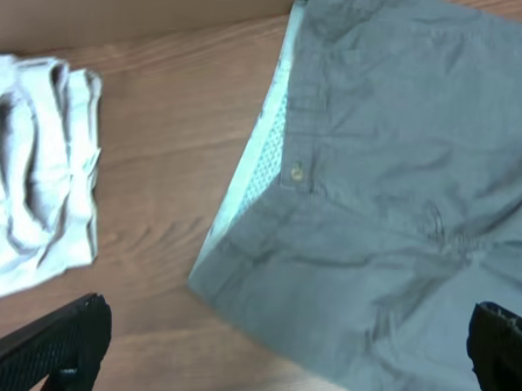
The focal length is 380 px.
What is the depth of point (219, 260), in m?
0.449
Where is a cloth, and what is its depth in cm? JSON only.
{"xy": [8, 142], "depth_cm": 42.2}
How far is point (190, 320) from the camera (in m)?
0.435
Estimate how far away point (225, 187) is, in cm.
46.7
